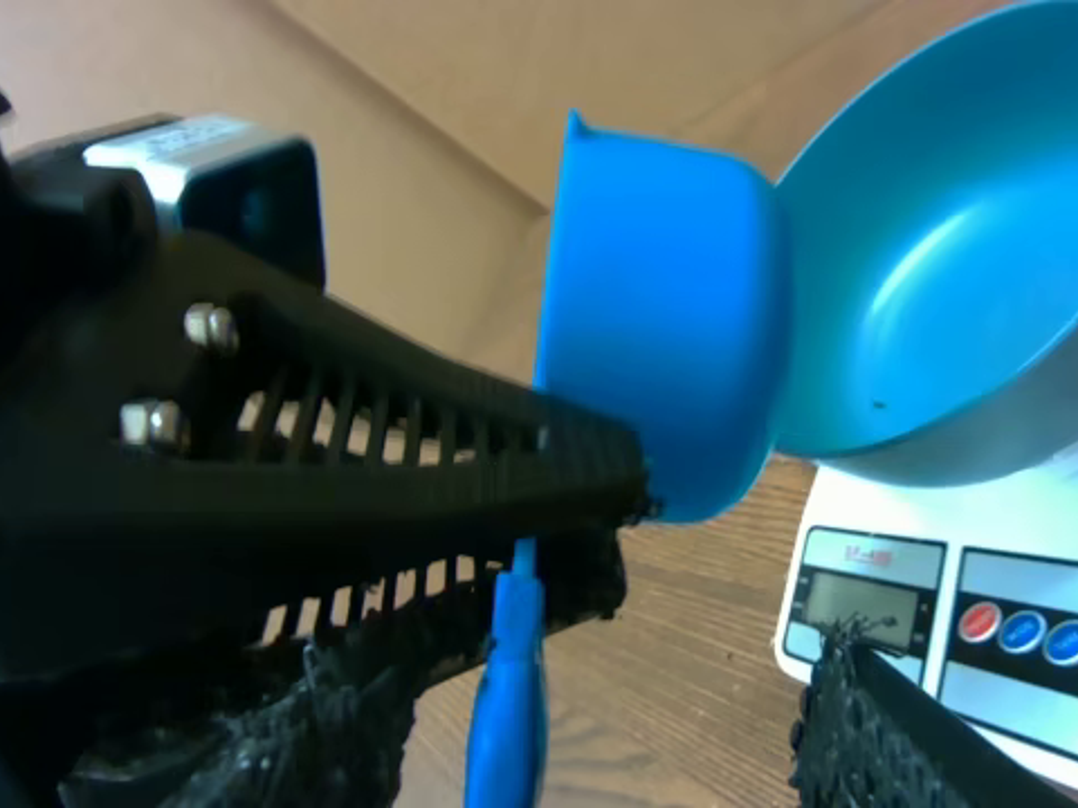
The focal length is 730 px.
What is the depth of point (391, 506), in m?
0.082
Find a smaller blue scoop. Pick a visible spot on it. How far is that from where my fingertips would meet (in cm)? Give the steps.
Where the fingertips would meet: at (614, 668), depth ~ 9.5 cm
Smaller blue scoop: at (663, 344), depth ~ 11.7 cm
Ahead = object depth - fingertip depth = 11.7 - 9.5 = 2.2 cm
Right of the fingertips ~ 0.8 cm
Down from the fingertips ~ -4.4 cm
Straight-line distance = sqrt(ahead**2 + right**2 + down**2) = sqrt(2.2**2 + 0.8**2 + (-4.4)**2) = 5.0 cm
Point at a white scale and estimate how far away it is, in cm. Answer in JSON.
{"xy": [1054, 575], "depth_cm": 22.4}
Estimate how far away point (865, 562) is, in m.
0.283
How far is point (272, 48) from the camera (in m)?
0.838
